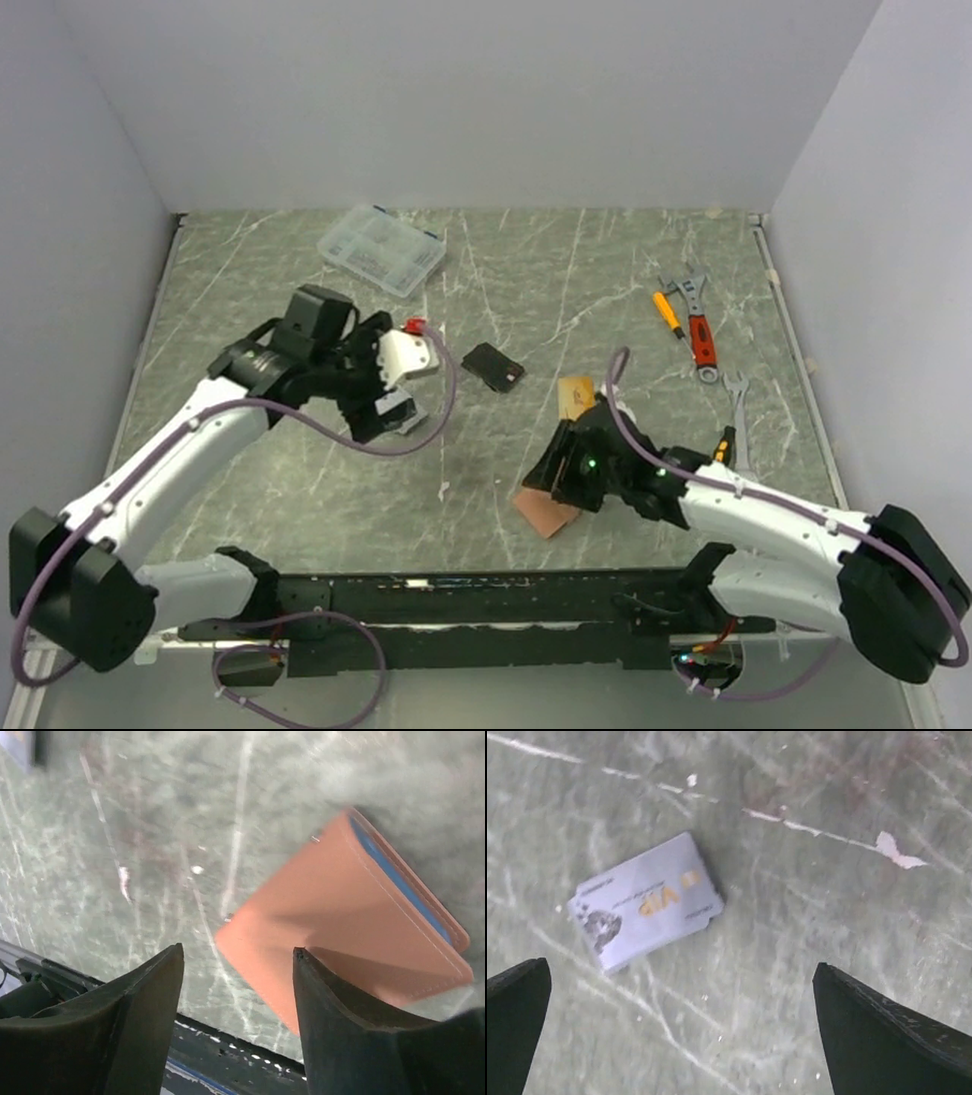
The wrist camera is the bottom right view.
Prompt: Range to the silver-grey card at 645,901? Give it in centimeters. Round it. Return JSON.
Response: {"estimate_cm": 30}

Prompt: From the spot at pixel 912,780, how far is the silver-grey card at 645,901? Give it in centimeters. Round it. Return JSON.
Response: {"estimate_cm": 18}

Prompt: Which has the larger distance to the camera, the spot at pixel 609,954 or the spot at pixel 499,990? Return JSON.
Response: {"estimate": "spot at pixel 609,954"}

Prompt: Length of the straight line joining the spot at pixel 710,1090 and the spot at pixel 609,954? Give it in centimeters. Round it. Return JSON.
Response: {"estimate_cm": 12}

